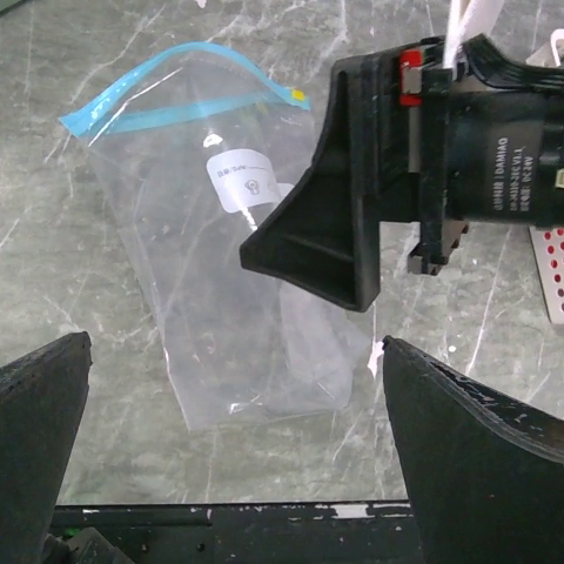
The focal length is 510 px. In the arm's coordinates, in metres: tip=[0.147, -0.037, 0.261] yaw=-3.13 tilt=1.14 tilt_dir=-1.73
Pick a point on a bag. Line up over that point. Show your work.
Bag: pixel (227, 322)
Spot straight below the gripper: (131, 377)
Error right in the picture ≈ 0.073 m
Error up in the picture ≈ 0.047 m
Picture right, in the arm's axes = (cos(yaw), sin(yaw)) = (cos(-3.13), sin(-3.13)) = (-1.000, -0.012)
Picture up, in the arm's axes = (-sin(yaw), cos(yaw)) = (0.012, -1.000)
Move = error right × picture right + error up × picture up = 0.073 × (-1.000, -0.012) + 0.047 × (0.012, -1.000) = (-0.072, -0.048) m
Target = tip + move = (0.147, -0.037) + (-0.072, -0.048) = (0.075, -0.085) m
Distance to move = √((-0.072)² + (-0.048)²) = 0.087 m
Already lined up (within 0.02 m)? 0.087 ≥ 0.02, so no
